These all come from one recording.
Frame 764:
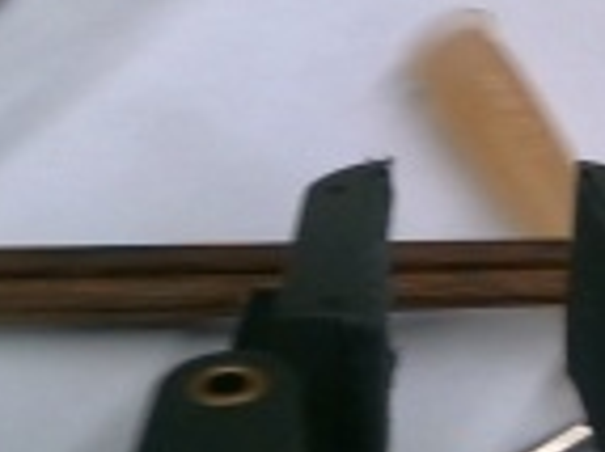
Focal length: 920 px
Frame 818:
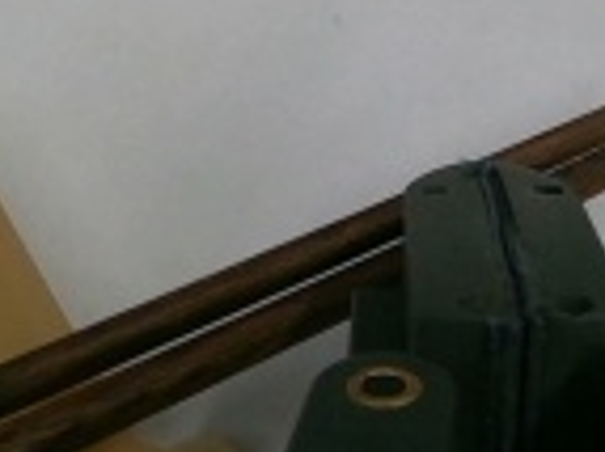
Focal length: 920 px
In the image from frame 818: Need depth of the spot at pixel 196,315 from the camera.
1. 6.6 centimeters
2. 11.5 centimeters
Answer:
2
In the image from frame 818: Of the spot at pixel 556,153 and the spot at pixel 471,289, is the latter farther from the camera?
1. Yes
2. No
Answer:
2
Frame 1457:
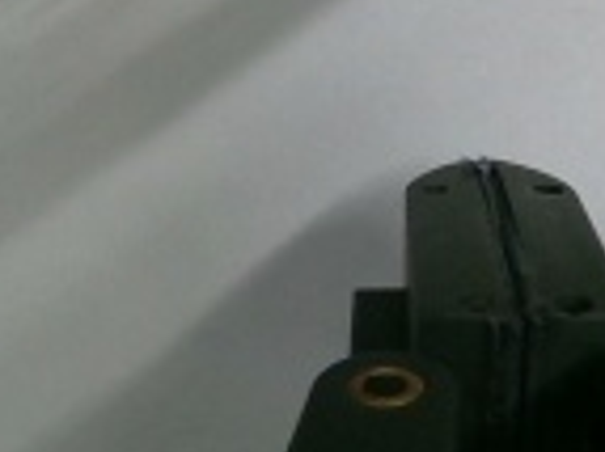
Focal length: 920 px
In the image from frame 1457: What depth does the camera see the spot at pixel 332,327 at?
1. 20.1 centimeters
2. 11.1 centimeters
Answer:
2
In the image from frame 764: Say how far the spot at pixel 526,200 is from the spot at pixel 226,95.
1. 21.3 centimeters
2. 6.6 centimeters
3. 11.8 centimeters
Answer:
2
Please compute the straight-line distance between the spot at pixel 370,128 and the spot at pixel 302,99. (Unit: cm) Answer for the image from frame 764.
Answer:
1.6 centimeters
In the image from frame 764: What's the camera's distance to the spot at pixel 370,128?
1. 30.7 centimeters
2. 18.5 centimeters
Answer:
2
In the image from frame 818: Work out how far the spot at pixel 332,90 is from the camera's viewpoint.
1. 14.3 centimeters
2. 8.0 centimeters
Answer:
1
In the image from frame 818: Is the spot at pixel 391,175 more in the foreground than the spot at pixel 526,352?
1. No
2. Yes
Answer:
1
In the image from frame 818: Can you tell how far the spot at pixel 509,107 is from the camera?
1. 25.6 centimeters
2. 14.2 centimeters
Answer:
2
